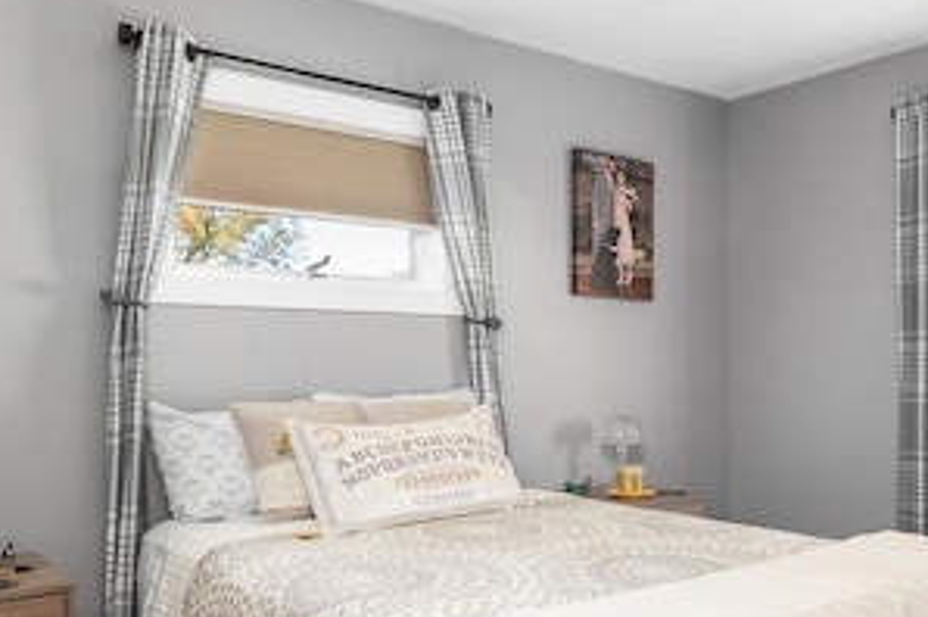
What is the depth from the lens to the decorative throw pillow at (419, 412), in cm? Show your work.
Edges: (362, 412), (474, 406)
Physical size across the line of sight ~ 37.6 cm
Size in pixels = sqrt((474 - 362)**2 + (412 - 406)**2) = 112 px
Focal length ~ 920 px
Distance from the camera = focal length * physical size / size in pixels = 920 * 37.6 / 112 = 308.9 cm
